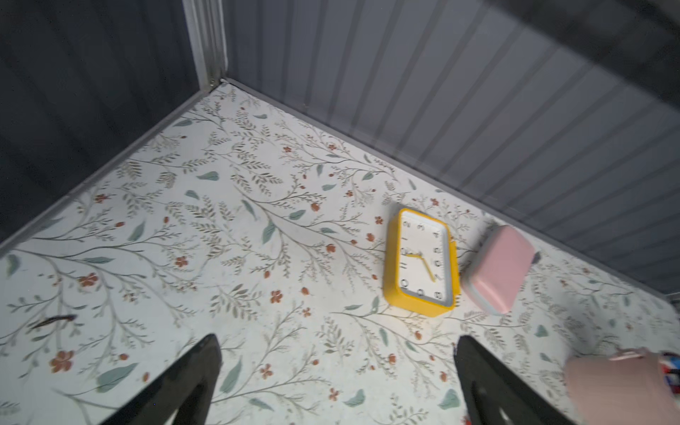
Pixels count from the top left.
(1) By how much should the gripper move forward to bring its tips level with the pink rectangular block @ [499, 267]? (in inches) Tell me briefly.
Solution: Still 9.8 inches.
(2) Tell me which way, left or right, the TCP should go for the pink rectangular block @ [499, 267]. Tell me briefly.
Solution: Right for the pink rectangular block @ [499, 267].
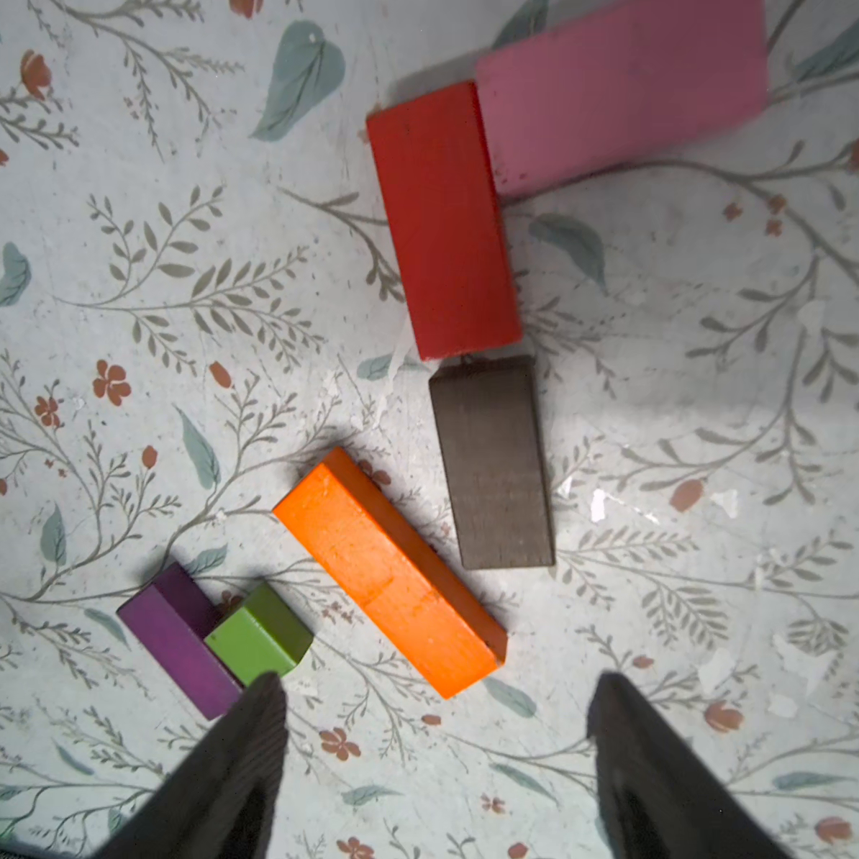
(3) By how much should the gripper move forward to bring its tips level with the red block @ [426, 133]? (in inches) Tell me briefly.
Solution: Still 3.0 inches.
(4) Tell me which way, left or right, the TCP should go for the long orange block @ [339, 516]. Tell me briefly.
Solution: Left for the long orange block @ [339, 516].
